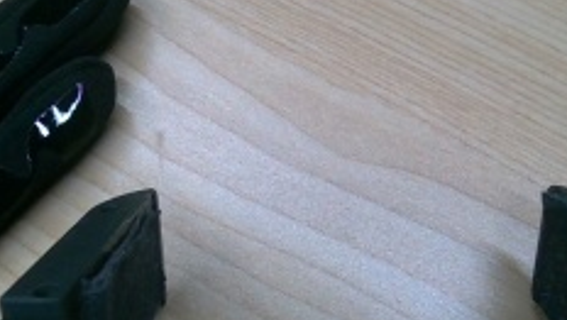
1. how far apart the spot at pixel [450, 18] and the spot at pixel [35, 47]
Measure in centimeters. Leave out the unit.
10.5
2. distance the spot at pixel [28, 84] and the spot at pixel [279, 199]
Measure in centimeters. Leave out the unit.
6.2
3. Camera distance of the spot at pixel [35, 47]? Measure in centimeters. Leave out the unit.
12.2
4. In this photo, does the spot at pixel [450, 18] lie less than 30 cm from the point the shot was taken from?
yes
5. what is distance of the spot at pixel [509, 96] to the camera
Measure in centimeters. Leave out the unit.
13.0
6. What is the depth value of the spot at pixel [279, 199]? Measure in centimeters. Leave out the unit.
11.6
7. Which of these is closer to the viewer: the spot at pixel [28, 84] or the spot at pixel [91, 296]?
spot at pixel [91, 296]
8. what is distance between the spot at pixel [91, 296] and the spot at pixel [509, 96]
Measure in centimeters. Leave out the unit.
10.8
